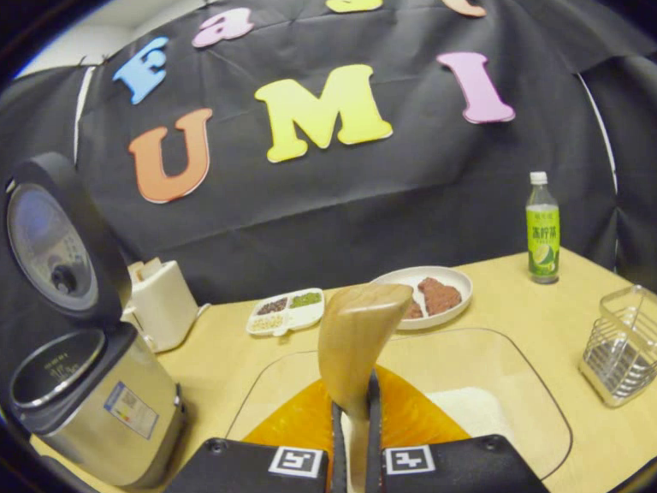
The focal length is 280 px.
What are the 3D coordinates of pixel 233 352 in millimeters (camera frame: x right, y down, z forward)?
(-169, 204, 429)

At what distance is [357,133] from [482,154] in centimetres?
35.1

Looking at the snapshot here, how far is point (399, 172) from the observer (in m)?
0.693

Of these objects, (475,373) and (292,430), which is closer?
(292,430)

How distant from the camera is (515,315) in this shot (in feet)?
1.120

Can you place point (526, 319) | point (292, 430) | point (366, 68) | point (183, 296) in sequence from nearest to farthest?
point (292, 430)
point (526, 319)
point (183, 296)
point (366, 68)

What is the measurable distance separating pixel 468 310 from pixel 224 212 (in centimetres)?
66.4

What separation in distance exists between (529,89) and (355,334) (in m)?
0.965

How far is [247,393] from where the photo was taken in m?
0.313

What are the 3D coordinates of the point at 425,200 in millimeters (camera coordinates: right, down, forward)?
(257, -142, 701)

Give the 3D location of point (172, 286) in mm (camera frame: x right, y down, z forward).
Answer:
(-345, 92, 534)

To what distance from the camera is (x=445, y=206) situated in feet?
2.287

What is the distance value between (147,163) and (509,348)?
1024 millimetres

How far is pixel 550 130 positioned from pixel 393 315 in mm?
915

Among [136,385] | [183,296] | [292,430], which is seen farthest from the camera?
[183,296]

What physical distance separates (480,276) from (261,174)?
61.7cm

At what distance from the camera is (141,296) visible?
1.397ft

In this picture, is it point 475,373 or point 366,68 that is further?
point 366,68

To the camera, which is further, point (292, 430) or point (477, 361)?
point (477, 361)

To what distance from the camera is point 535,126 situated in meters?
0.578

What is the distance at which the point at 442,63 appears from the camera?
59.3 cm

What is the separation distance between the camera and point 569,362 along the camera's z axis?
0.201 metres

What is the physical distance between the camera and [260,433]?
7.5cm
